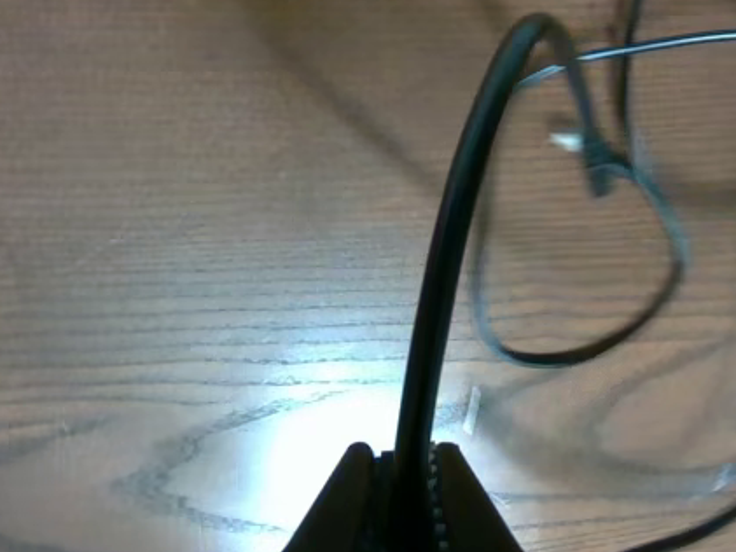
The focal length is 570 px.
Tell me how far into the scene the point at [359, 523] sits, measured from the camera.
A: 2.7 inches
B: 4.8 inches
A: 2.7 inches
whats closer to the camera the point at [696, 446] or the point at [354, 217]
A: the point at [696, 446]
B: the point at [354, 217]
B: the point at [354, 217]
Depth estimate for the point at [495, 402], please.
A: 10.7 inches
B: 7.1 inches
A: 10.7 inches
